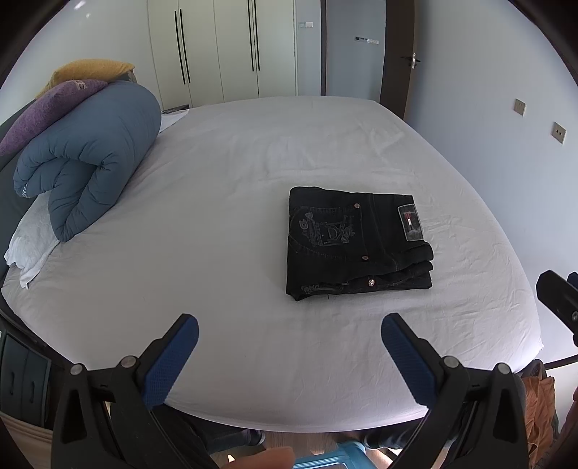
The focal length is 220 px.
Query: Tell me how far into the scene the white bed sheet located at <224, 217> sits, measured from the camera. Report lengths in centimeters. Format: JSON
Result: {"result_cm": 47.5}
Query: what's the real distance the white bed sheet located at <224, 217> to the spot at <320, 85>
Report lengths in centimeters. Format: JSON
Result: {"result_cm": 284.7}
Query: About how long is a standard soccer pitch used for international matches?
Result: About 100 to 110 metres
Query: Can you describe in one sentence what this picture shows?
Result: A gripper's two fingers reach over a bed with a white sheet, where a folded black denim garment lies and a rolled blue-grey quilt and cushions are piled at the left.
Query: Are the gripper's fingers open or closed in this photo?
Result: Open
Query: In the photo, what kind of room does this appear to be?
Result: A bedroom
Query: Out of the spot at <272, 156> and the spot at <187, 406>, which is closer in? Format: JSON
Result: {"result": "spot at <187, 406>"}
